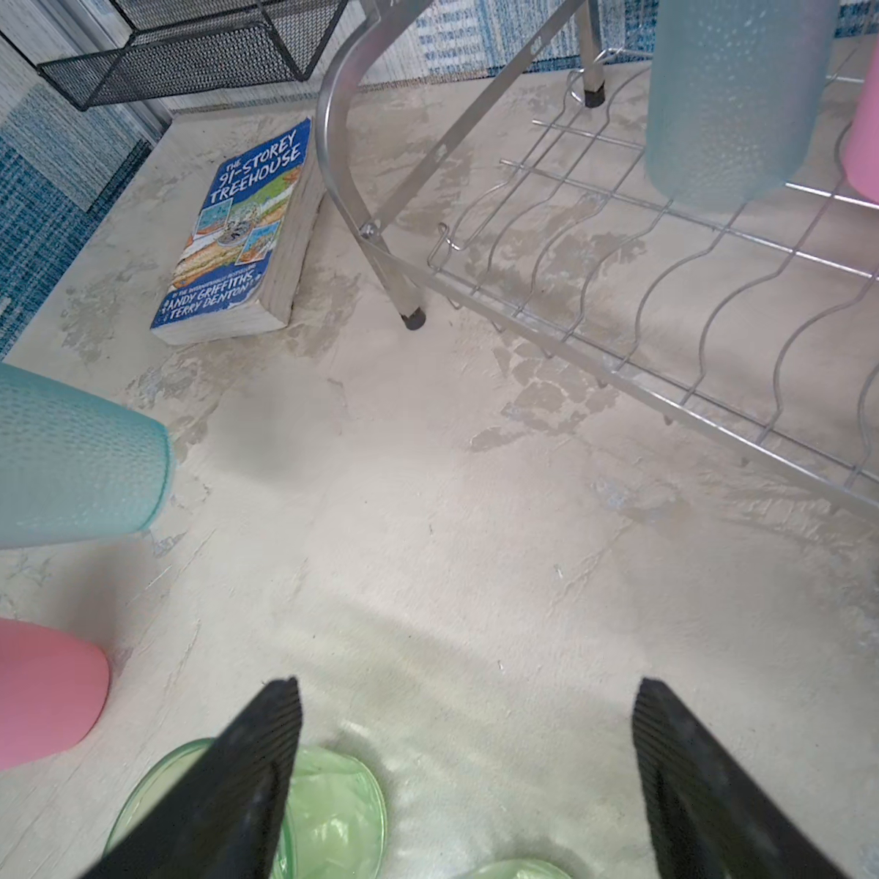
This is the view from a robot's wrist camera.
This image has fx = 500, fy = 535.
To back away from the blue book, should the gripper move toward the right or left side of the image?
right
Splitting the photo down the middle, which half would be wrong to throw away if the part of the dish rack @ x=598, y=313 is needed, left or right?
right
